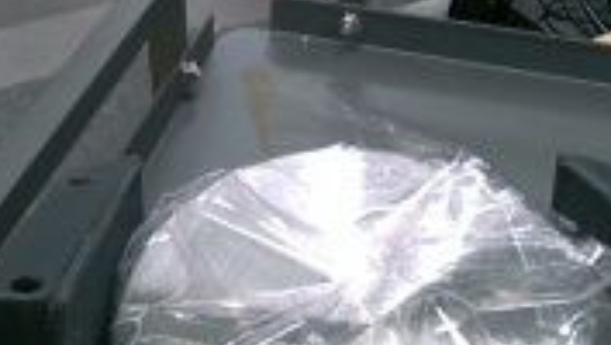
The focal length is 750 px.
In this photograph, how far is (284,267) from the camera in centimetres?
8.6

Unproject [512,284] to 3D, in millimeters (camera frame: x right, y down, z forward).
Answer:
(23, 12, 84)

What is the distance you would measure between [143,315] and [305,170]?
0.028 m

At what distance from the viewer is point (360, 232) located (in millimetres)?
89

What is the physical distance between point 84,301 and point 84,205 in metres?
0.017

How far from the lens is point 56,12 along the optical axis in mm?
1801

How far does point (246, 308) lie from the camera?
0.082 m

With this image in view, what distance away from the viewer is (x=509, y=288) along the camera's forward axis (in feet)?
0.273

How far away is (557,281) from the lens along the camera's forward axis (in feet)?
0.276

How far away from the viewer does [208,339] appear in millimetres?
80

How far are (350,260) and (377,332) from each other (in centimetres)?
1.0

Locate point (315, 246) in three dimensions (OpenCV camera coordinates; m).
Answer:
(0.001, 0.009, 0.088)

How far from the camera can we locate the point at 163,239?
0.090 m

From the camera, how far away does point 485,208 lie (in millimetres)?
92

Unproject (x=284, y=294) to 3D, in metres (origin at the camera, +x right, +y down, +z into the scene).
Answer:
(-0.002, 0.013, 0.083)
